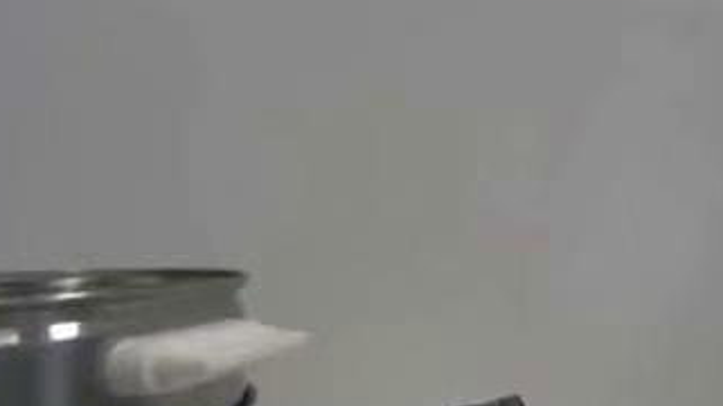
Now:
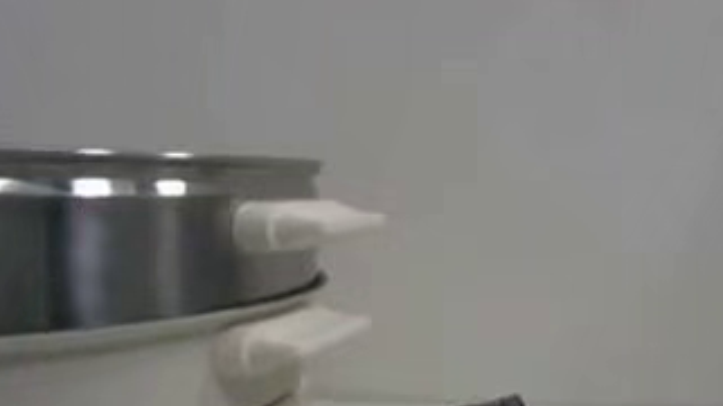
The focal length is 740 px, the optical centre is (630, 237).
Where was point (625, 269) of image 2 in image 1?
[612, 355]
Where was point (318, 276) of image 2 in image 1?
[245, 396]
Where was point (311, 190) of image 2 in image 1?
[236, 307]
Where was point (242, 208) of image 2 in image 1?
[117, 348]
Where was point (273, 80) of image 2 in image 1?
[241, 171]
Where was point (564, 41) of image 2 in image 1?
[537, 116]
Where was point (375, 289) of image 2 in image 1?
[350, 385]
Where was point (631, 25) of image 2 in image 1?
[607, 95]
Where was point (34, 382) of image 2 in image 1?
out of view
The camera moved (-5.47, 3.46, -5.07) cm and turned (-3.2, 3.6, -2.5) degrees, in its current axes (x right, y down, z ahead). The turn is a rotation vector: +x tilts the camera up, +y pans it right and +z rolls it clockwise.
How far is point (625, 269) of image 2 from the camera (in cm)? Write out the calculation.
Same point in image 1: (612, 355)
Lens distortion: small
Without the rotation = (612, 355) rotated by (3.2, -3.6, 2.5) degrees = (561, 311)
Parallax in x = 561 − 625 = -64 px
Pixels from centre = 561 − 630 = -69 px
Depth = (focal length × move right − pixels from centre × move ahead) ÷ parallax = (740 × (-5.47) − (-69) × (-5.07)) ÷ (-64) = (-4047.8 − 349.83) ÷ (-64) = -4397.63 ÷ (-64) = 68.7 cm
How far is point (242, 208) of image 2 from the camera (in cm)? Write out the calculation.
Same point in image 1: (117, 348)
Lens distortion: small
Without the rotation = (117, 348) rotated by (3.2, -3.6, 2.5) degrees = (45, 286)
Parallax in x = 45 − 242 = -197 px
Pixels from centre = 45 − 630 = -585 px
Depth = (focal length × move right − pixels from centre × move ahead) ÷ parallax = (740 × (-5.47) − (-585) × (-5.07)) ÷ (-197) = (-4047.8 − 2965.95) ÷ (-197) = -7013.75 ÷ (-197) = 35.6 cm
